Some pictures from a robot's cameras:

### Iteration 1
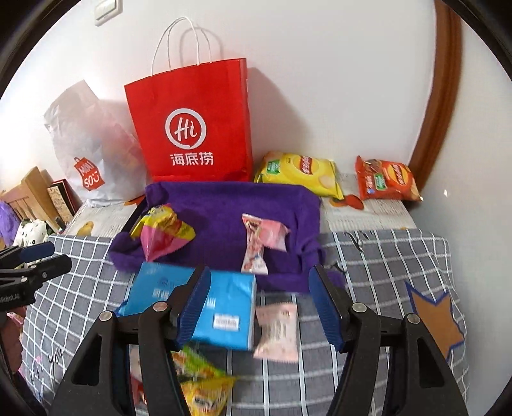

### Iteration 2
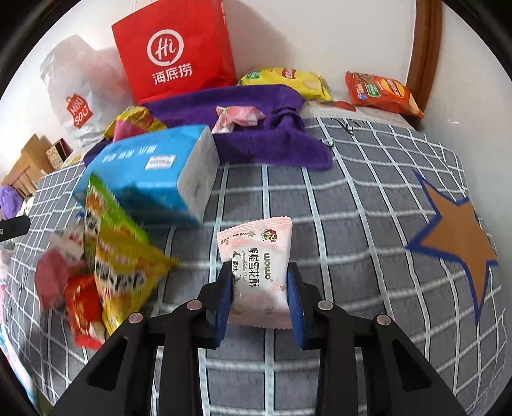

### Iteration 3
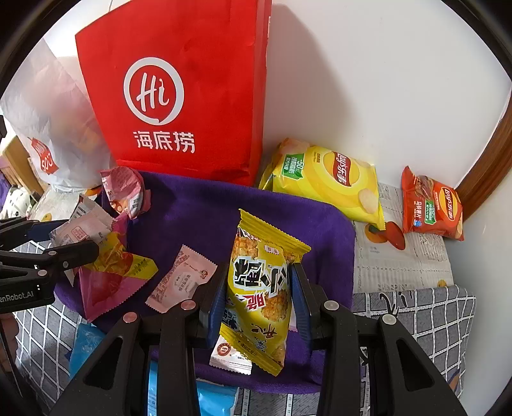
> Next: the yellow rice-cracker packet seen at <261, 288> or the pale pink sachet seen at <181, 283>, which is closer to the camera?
It looks like the yellow rice-cracker packet is nearer.
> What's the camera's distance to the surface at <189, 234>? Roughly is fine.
The camera is 227 millimetres from the surface at <189, 234>.
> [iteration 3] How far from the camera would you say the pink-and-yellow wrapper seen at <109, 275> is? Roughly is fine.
That's 145 millimetres.
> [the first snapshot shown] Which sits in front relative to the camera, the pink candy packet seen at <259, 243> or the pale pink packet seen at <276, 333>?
Going with the pale pink packet.
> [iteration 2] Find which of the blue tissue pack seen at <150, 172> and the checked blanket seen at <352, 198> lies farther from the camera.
The checked blanket is the farther one.
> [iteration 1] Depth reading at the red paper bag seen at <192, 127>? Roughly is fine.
Somewhere near 313 millimetres.
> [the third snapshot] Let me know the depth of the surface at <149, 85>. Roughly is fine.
Approximately 143 millimetres.
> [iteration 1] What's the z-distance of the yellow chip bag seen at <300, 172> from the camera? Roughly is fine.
Roughly 402 millimetres.
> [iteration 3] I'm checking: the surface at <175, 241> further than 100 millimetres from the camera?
yes
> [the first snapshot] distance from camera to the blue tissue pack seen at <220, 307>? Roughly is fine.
Around 187 millimetres.
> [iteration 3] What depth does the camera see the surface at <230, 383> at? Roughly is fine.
Depth: 112 millimetres.
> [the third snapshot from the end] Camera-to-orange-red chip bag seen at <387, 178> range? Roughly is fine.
Approximately 399 millimetres.
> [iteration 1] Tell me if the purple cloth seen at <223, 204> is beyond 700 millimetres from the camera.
no
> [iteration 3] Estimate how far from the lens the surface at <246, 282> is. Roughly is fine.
Looks like 92 millimetres.
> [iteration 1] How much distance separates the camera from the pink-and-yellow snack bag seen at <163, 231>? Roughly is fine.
274 millimetres from the camera.
